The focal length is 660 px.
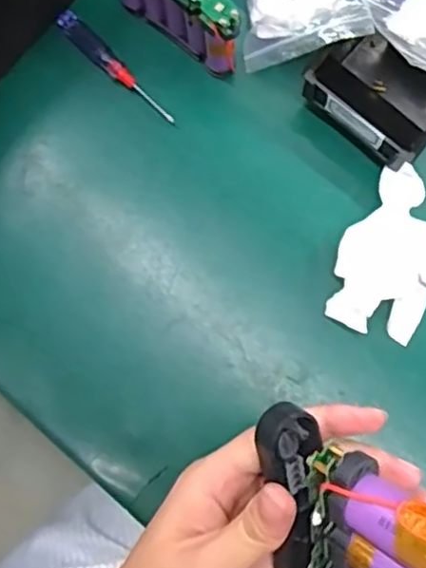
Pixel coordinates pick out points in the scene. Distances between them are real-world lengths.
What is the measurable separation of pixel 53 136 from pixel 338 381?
289mm

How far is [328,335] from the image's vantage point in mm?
491

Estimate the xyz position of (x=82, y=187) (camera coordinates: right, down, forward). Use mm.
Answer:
(-100, -77, 520)

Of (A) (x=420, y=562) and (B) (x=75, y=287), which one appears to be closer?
(A) (x=420, y=562)

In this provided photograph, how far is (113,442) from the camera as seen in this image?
1.603 feet

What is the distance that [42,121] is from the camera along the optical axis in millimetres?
525

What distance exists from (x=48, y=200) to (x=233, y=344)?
179 mm

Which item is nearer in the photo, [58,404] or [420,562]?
[420,562]

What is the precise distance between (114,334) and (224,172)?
5.88 inches

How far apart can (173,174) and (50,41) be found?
0.485 ft

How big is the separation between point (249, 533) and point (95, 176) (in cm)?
31.9

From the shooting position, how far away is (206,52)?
508 millimetres

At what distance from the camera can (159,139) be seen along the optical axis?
52.0cm

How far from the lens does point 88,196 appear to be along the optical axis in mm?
517

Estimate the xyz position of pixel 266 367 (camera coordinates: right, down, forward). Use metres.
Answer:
(0.040, 0.059, 0.494)

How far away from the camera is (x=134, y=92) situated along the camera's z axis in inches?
20.40

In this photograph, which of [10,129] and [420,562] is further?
[10,129]

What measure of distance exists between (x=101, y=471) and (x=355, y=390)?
185 millimetres

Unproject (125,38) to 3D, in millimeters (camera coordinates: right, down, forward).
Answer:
(-71, -201, 528)

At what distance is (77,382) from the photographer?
0.50m

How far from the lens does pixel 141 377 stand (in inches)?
19.50
